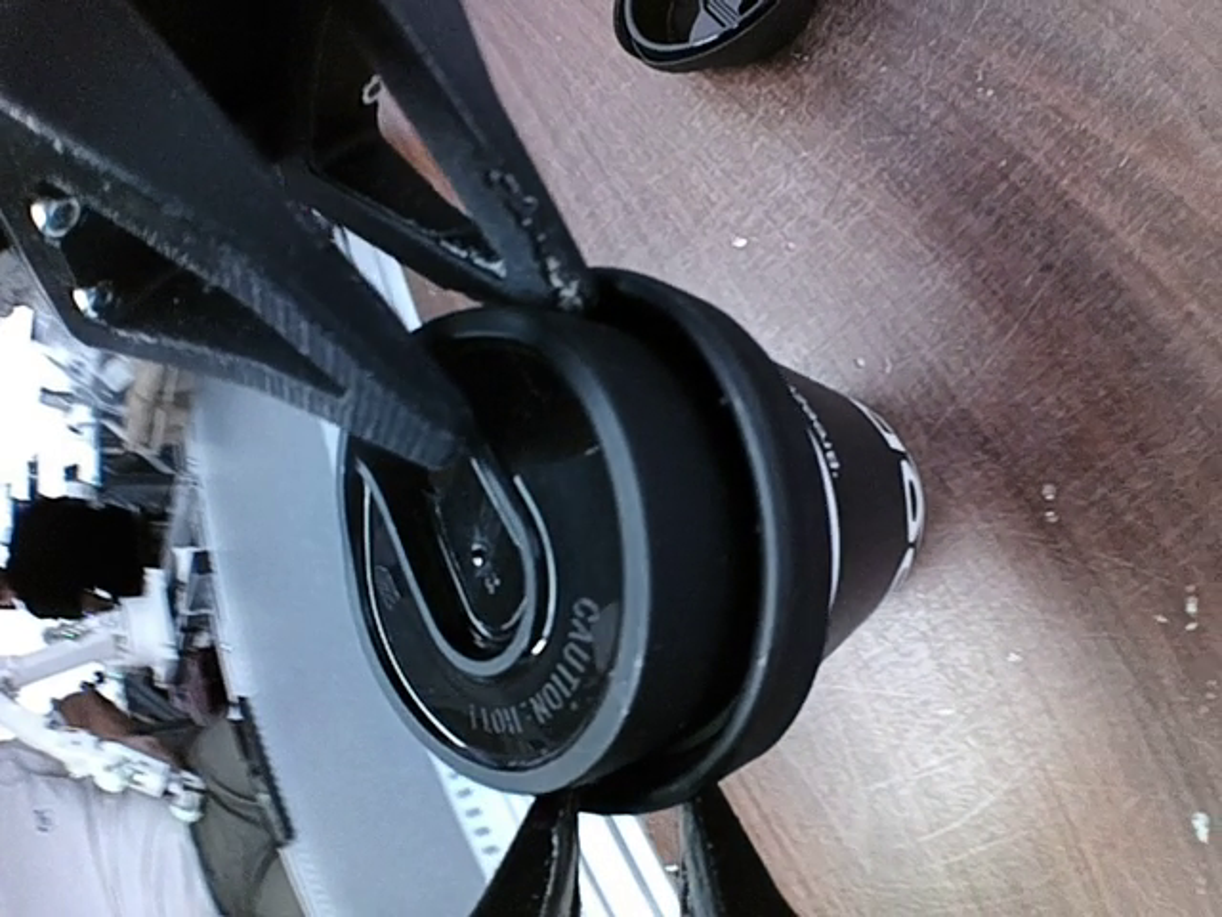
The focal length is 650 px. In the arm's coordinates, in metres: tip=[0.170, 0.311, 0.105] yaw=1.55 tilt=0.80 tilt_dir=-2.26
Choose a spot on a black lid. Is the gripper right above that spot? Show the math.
Black lid: pixel (753, 29)
Spot straight below the gripper: (859, 651)
Gap right in the picture ≈ -0.008 m
Gap up in the picture ≈ 0.186 m
Picture right, in the arm's axes = (cos(yaw), sin(yaw)) = (cos(1.55), sin(1.55)) = (0.021, 1.000)
Picture up, in the arm's axes = (-sin(yaw), cos(yaw)) = (-1.000, 0.021)
Move = gap right · picture right + gap up · picture up = -0.008 · (0.021, 1.000) + 0.186 · (-1.000, 0.021) = (-0.186, -0.004) m
Target = tip + move = (0.170, 0.311) + (-0.186, -0.004) = (-0.016, 0.307) m
Length of the move = √((-0.186)² + (-0.004)²) = 0.186 m
Lined up (within 0.02 m)? 0.186 ≥ 0.02, so no
